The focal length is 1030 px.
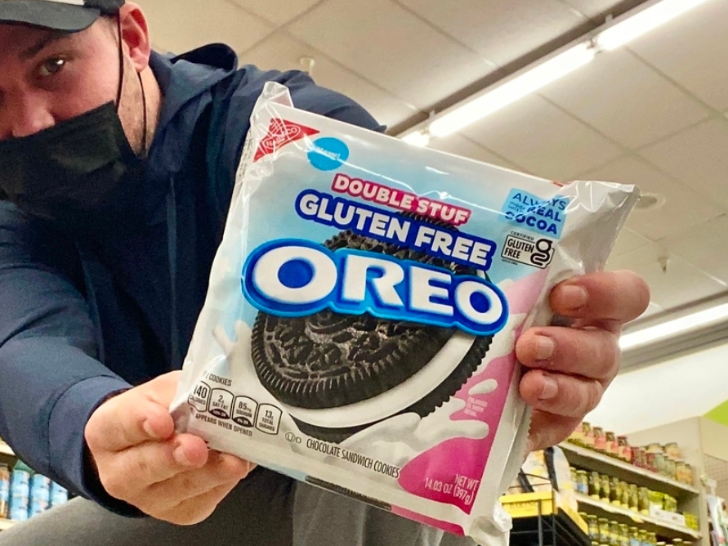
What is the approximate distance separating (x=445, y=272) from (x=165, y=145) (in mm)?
485

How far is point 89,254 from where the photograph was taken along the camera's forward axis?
4.09 ft

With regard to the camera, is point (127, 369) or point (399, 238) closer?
point (399, 238)

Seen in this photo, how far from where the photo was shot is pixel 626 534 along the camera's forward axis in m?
5.75

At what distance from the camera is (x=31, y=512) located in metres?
3.67

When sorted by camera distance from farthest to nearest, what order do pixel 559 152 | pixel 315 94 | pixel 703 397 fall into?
pixel 703 397
pixel 559 152
pixel 315 94

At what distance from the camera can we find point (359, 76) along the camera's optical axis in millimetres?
5978

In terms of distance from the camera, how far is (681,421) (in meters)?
6.95

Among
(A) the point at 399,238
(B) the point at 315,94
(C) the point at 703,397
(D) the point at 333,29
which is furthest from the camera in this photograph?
(C) the point at 703,397

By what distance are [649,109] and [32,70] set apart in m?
5.59

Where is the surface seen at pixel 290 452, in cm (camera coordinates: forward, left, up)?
(85, 6, -15)

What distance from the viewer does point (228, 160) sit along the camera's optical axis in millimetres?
1209

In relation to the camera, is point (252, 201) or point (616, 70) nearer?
point (252, 201)

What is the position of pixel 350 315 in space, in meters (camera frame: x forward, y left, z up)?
(0.88, 0.01, -0.04)

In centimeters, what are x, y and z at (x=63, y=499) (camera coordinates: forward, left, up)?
(372, 110, -83)

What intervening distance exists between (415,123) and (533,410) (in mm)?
5577

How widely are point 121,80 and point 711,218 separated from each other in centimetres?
689

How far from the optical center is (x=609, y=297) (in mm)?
936

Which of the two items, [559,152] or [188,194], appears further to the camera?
[559,152]

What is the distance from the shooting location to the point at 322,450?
0.85 meters

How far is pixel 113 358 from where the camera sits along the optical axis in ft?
4.11

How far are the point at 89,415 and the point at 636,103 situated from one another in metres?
5.75

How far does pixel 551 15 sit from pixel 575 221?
481 cm
